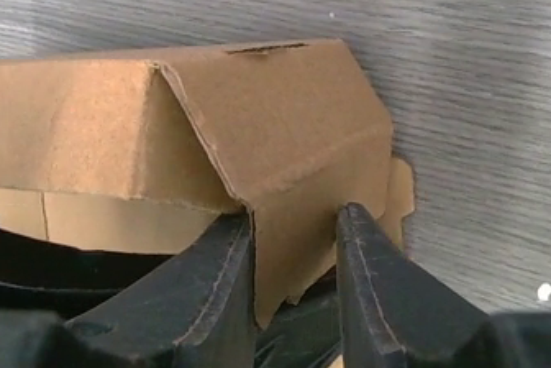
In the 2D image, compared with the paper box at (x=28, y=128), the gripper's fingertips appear lower.
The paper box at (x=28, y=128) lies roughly 6.1cm from the fingertips.
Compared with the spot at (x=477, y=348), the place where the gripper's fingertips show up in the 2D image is higher.
